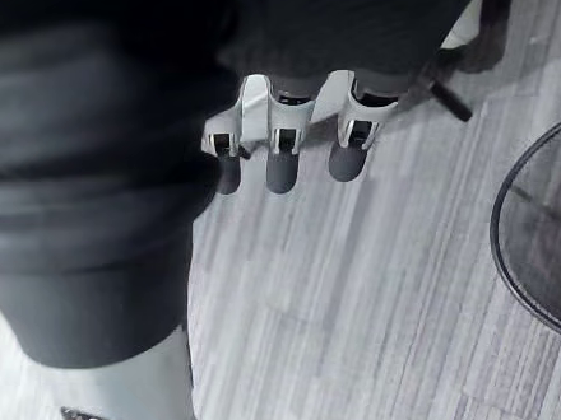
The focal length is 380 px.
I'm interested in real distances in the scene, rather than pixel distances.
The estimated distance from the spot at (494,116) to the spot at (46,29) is 765 mm.
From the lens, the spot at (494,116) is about 698 mm away.
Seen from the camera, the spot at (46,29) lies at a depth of 39 mm.
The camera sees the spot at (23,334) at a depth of 54 mm.
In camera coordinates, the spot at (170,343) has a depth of 62 mm.
